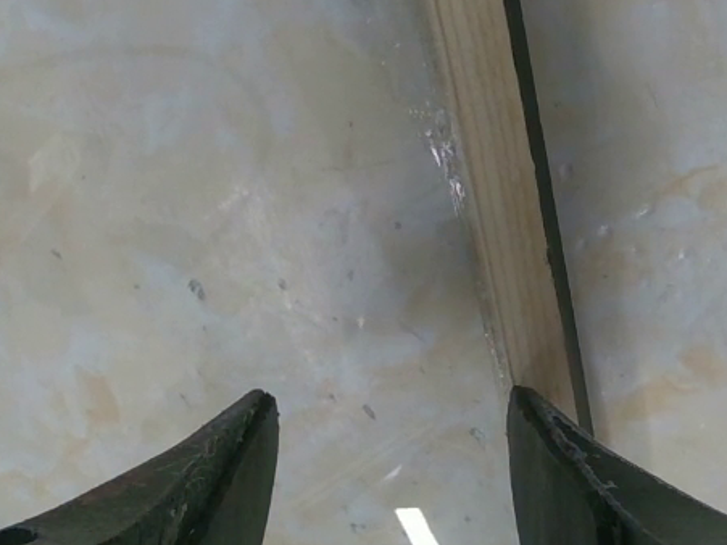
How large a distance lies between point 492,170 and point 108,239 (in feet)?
0.35

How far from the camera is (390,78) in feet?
0.50

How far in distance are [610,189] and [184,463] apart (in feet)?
0.33

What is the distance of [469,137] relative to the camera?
5.97 inches

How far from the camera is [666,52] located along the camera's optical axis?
13.4cm

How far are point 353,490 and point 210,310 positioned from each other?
0.07 metres

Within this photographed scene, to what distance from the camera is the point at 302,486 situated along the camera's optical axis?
20.4cm

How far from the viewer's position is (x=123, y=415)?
0.22m

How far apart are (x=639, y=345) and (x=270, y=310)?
93 mm

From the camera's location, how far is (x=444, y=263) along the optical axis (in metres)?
0.16

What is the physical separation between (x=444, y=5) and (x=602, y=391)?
0.09 meters

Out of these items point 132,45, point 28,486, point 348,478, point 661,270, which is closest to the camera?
point 661,270

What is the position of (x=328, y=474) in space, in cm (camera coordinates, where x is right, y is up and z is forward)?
(-1.0, -5.8, 19.9)

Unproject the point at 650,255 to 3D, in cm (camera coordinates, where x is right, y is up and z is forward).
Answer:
(6.2, 0.4, 14.8)

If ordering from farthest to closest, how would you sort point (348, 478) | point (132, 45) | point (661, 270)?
point (348, 478)
point (132, 45)
point (661, 270)

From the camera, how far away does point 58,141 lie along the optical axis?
188mm

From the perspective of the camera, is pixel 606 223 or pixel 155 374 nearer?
pixel 606 223

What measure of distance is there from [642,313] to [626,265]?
1.2cm

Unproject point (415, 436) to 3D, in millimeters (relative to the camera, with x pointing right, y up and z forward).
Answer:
(14, -44, 184)

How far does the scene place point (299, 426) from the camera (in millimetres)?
196

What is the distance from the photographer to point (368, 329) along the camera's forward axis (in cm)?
17.8

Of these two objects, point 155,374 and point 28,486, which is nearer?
point 155,374

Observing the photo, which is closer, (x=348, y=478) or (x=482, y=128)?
(x=482, y=128)
